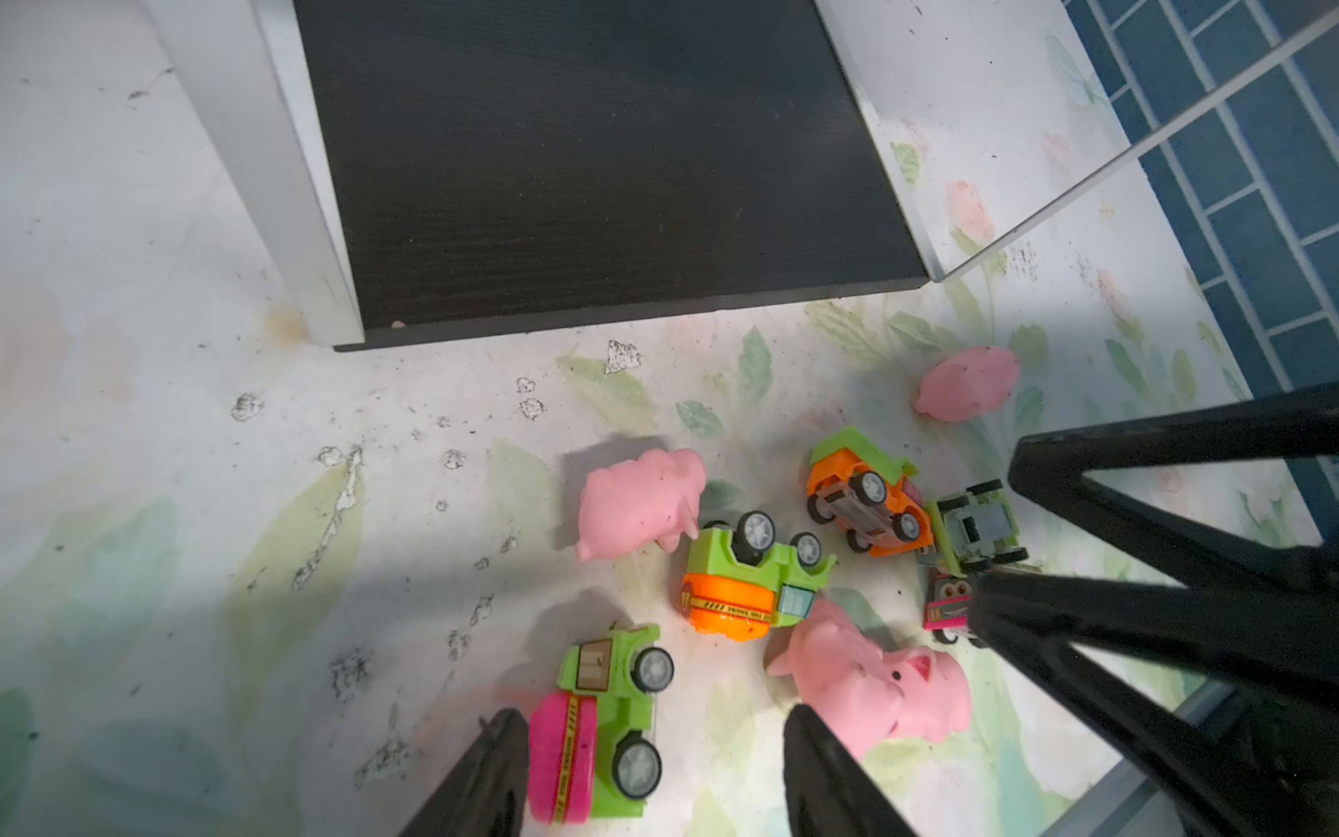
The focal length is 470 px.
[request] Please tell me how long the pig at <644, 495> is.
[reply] Estimated 39 millimeters.
